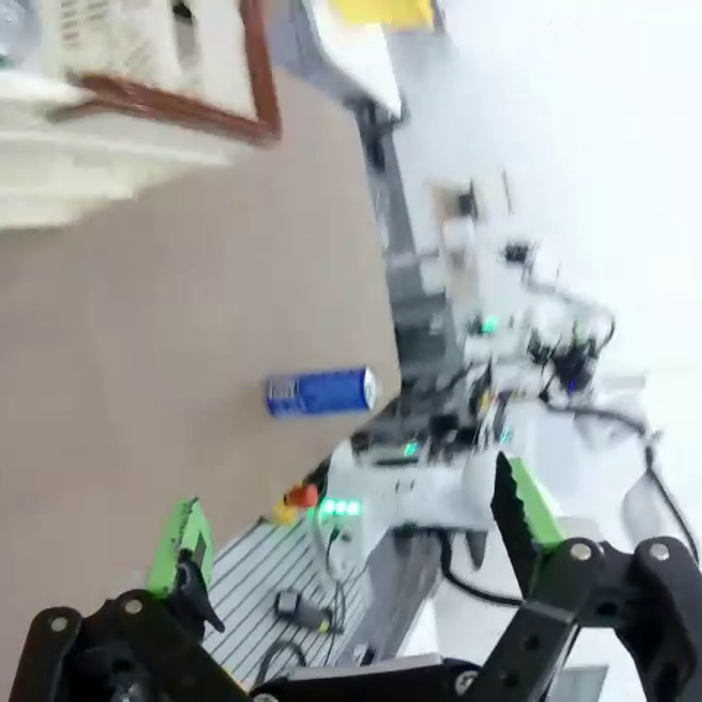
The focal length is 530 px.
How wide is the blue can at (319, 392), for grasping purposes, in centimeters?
4.9cm.
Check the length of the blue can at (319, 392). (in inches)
5.3in.
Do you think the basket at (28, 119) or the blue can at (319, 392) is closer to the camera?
The basket.
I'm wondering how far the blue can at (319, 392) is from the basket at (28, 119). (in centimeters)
47.0cm.
